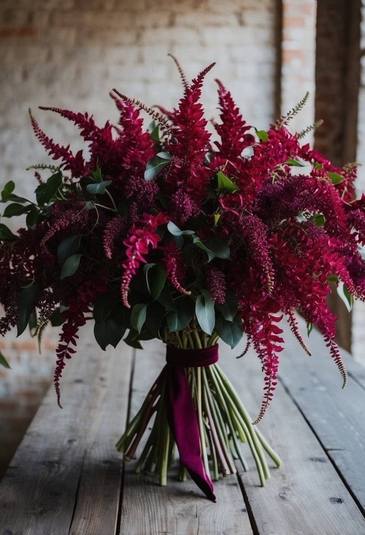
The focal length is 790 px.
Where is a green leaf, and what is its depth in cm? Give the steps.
Location: (25, 307)
Edges: (19, 335), (32, 284)
Apparent span = sqrt((32 - 19)**2 + (335 - 284)**2) = 53 px
Actual span ~ 6.6 cm
Distance from the camera = focal length * actual span / apparent span = 790 * 6.6 / 53 = 98.4 cm
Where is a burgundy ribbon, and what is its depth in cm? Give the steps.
Location: (188, 411)
Edges: (182, 349), (209, 498)
Apparent span = sqrt((209 - 182)**2 + (498 - 349)**2) = 151 px
Actual span ~ 20.3 cm
Distance from the camera = focal length * actual span / apparent span = 790 * 20.3 / 151 = 106.2 cm
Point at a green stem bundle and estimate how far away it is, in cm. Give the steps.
Location: (210, 419)
Edges: (136, 415), (261, 434)
Apparent span = sqrt((261 - 136)**2 + (434 - 415)**2) = 126 px
Actual span ~ 17.8 cm
Distance from the camera = focal length * actual span / apparent span = 790 * 17.8 / 126 = 111.6 cm
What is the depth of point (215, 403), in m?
1.107
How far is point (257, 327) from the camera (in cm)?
97.8
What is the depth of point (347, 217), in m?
0.985
